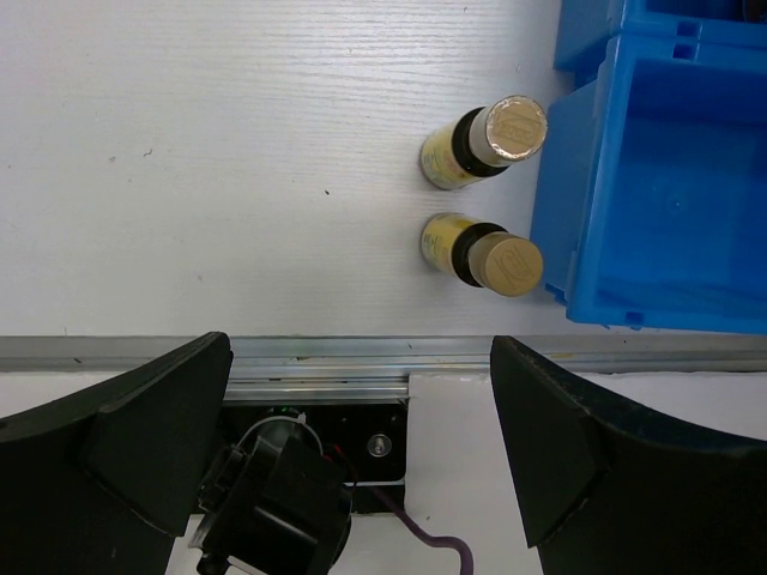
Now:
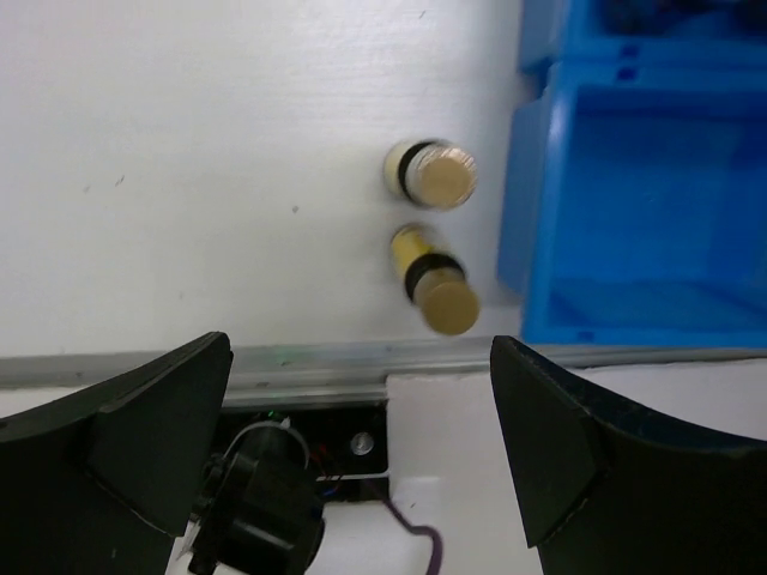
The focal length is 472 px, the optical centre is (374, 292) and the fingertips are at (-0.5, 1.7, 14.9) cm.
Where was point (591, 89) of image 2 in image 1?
[648, 66]
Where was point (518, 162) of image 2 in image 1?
[557, 154]
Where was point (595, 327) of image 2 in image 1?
[644, 308]
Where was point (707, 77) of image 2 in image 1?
[762, 59]
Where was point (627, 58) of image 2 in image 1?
[685, 36]
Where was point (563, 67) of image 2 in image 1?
[622, 41]
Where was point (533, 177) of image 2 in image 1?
[581, 164]
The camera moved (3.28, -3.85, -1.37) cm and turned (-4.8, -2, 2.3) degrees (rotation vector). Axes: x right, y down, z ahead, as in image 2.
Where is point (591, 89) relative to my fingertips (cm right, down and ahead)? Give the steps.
Match in image 1: (648, 66)
Lens distortion: small
Corrected for the turn = (648, 66) rotated by (4.8, 2, -2.3) degrees = (673, -3)
Shift in y = -3 - 89 = -92 px
Pixels from centre = -3 - 292 = -295 px
Depth = (focal length × move down - pixels from centre × move ahead) / shift = (472 × (-3.85) - (-295) × (-1.37)) / (-92) = (-1817.2 - 404.15) / (-92) = -2221.35 / (-92) = 24.1 cm
Right of the camera ≈ 11.2 cm
Down from the camera ≈ -10.5 cm
Offset = (right, down, depth) - fingertips = (11.2, -10.5, 24.1) - (-0.5, 1.7, 14.9) = (11.7, -12.2, 9.2) cm
Between the fingers? no
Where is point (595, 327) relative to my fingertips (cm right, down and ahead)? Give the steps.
Match in image 1: (644, 308)
Lens distortion: small
Corrected for the turn = (644, 308) rotated by (4.8, 2, -2.3) degrees = (666, 257)
Shift in x = 666 - 595 = 71 px
Pixels from centre = 666 - 374 = 292 px
Depth = (focal length × move right - pixels from centre × move ahead) / shift = (472 × 3.28 - 292 × (-1.37)) / 71 = (1548.16 - (-400.04)) / 71 = 1948.2 / 71 = 27.4 cm
Right of the camera = (x - centre x) × depth / focal length = (595 - 374) × 27.4 / 472 = 12.8 cm
Down from the camera = (y - centre y) × depth / focal length = (327 - 292) × 27.4 / 472 = 2.0 cm
Offset = (right, down, depth) - fingertips = (12.8, 2.0, 27.4) - (-0.5, 1.7, 14.9) = (13.3, 0.3, 12.5) cm
Between the fingers? no
